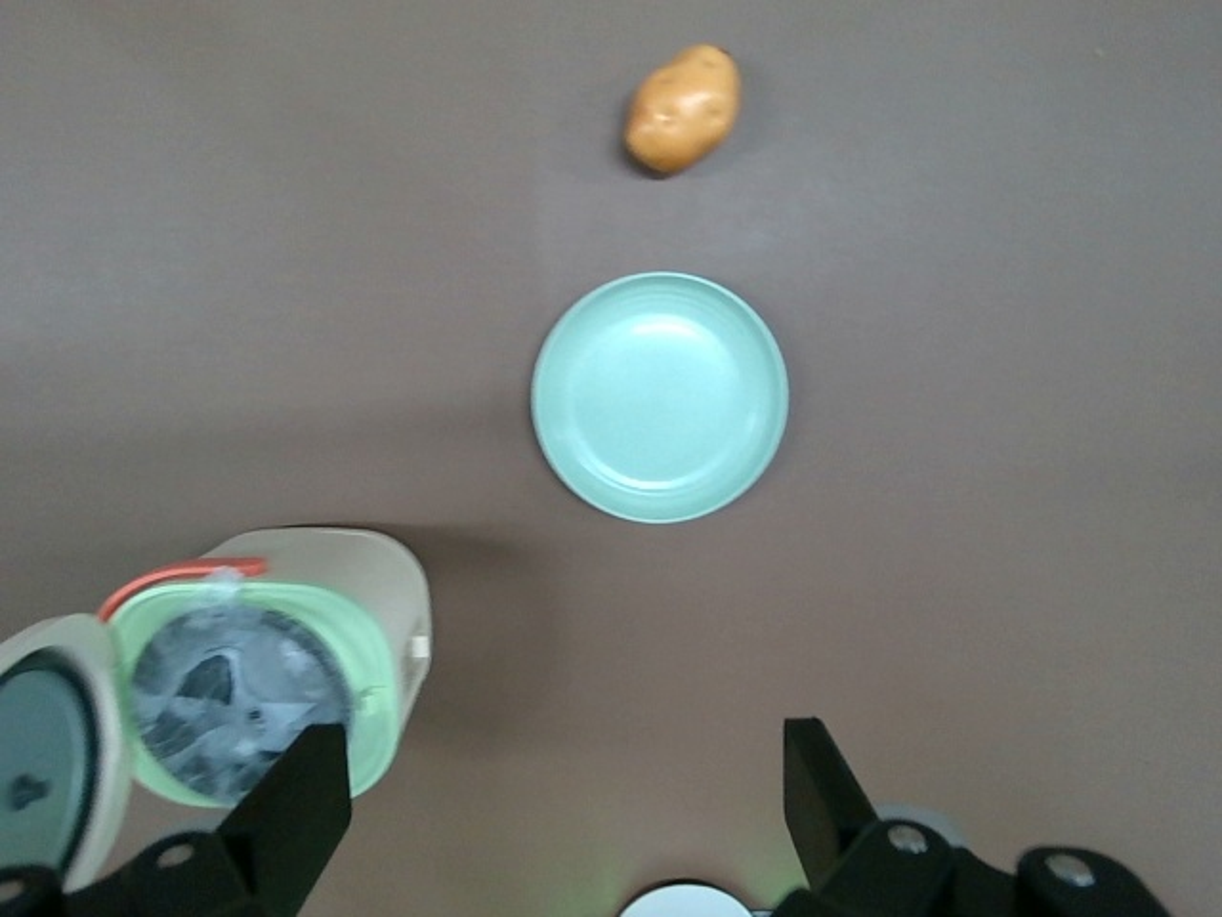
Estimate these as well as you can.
End to end, the orange-brown potato spans about four inches.
